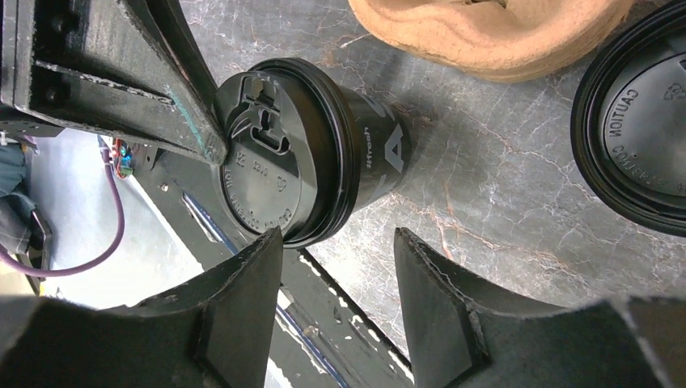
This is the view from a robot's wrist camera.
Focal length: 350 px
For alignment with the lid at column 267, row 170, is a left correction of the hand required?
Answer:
Yes.
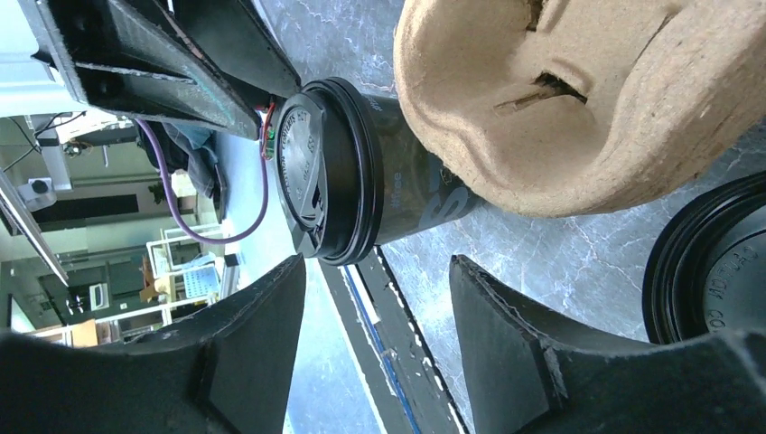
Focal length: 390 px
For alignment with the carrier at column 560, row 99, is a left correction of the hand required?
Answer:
No.
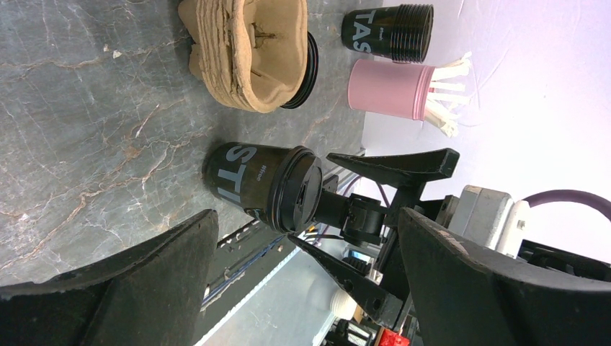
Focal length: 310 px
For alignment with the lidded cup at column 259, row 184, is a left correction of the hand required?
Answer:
Yes.
